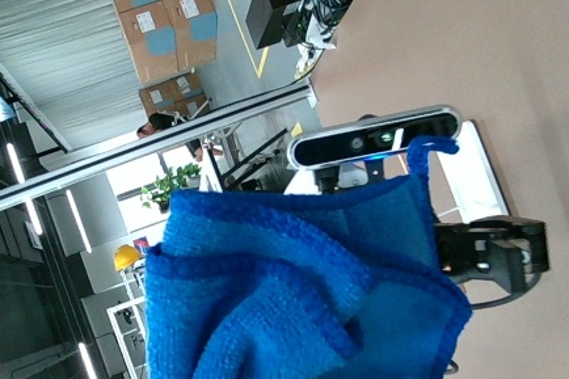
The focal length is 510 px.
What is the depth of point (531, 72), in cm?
59.6
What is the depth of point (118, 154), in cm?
140.2
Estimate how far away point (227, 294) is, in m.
0.125
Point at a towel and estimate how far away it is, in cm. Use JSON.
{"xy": [308, 333], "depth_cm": 12.1}
